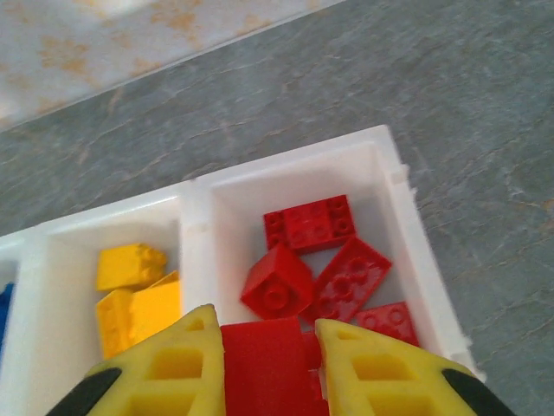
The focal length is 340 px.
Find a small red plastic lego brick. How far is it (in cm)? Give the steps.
Pixel: (355, 273)
Edge pixels: (323, 270), (364, 304)
Apparent span = √((364 − 323)² + (304 − 270)²) = 53 px
Real span ≈ 3.3 cm
Depth = focal length × real span / apparent span = 340 × 3.3 / 53 = 21.2 cm
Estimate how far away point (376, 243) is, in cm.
24.1
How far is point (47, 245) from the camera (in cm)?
22.5
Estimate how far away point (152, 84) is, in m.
0.380
